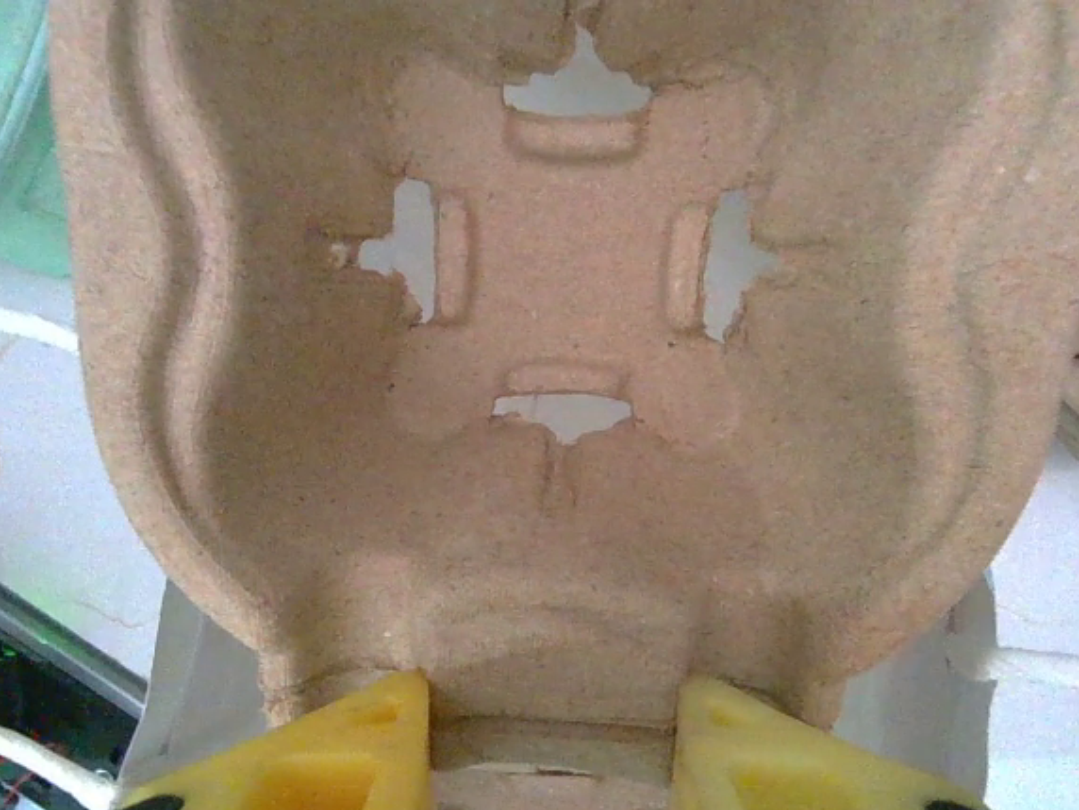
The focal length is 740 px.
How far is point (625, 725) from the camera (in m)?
0.09
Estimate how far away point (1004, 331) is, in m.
0.07
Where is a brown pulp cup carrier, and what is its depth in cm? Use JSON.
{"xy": [566, 304], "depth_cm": 11.3}
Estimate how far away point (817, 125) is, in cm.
9.2
